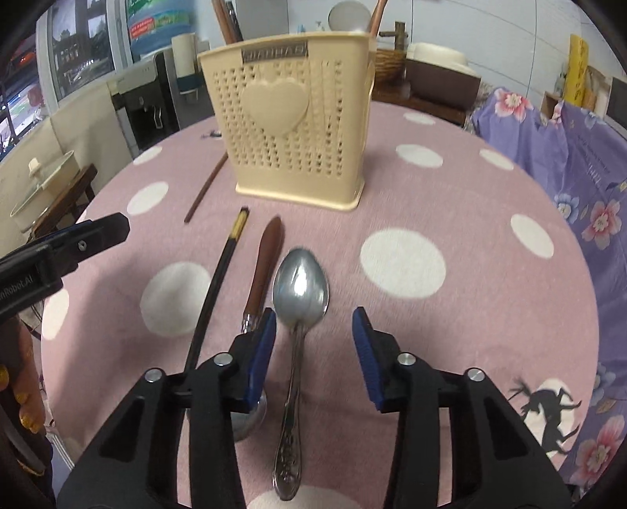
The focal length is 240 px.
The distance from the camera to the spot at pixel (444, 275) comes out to 0.169 m.
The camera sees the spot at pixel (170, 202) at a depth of 0.251 m.
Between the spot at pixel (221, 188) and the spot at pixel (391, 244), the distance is 0.196 m.
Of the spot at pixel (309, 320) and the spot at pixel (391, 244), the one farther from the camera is the spot at pixel (391, 244).
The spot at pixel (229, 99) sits 0.162 m from the camera.
